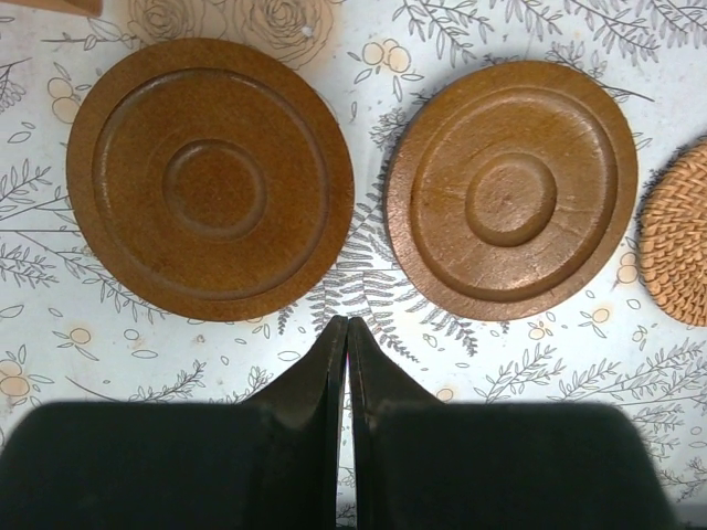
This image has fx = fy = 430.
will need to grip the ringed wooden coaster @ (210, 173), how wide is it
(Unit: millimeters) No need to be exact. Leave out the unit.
107
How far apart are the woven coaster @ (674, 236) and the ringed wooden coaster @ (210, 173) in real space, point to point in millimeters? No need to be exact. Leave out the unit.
207
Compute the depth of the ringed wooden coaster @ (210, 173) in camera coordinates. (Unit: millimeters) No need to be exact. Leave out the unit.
168
